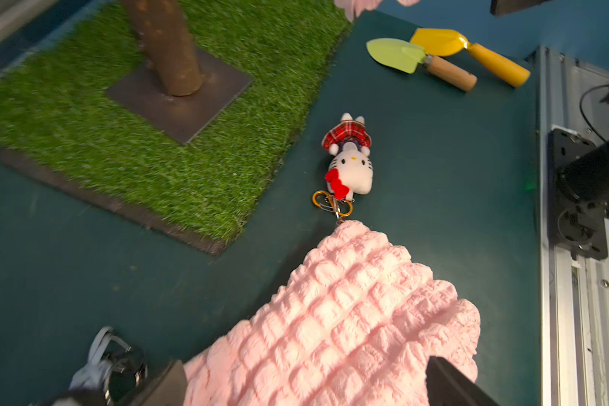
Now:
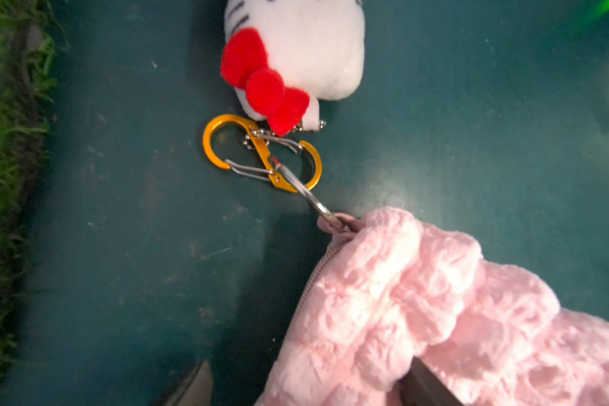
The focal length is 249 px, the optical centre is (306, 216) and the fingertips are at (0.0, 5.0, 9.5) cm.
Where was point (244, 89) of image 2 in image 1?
[330, 182]
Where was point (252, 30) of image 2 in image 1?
[336, 169]
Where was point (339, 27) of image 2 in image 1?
[362, 172]
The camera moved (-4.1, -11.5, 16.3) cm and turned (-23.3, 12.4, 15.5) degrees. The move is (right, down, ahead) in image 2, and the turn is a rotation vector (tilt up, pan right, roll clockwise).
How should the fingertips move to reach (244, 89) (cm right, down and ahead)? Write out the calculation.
Match in image 1: (330, 182)
Lens distortion: small, but non-square pixels can throw off triangulation
Estimated depth ≈ 9.6 cm
Right of the camera ≈ -2.4 cm
Down from the camera ≈ -4.6 cm
Offset = (right, down, depth) - fingertips = (-2.4, -4.6, 9.6) - (0.0, 5.0, 9.5) = (-2.4, -9.6, 0.1) cm
Would the fingertips close on that exact spot? no
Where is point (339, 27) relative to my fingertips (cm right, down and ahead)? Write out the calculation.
Match in image 1: (362, 172)
Lens distortion: small
Without the rotation = (362, 172) rotated by (23.3, -12.4, -15.5) degrees = (281, 47)
Disparity in x = 281 - 339 = -58 px
Pixels from centre = 281 - 306 = -25 px
Depth = (focal length × move right - pixels from centre × move ahead) / disparity = (249 × (-4.1) - (-25) × 16.3) / (-58) = (-1020.9 - (-407.5)) / (-58) = -613.4 / (-58) = 10.6 cm
Right of the camera ≈ 1.4 cm
Down from the camera ≈ -7.5 cm
Offset = (right, down, depth) - fingertips = (1.4, -7.5, 10.6) - (0.0, 5.0, 9.5) = (1.4, -12.5, 1.1) cm
Would the fingertips close on that exact spot? no
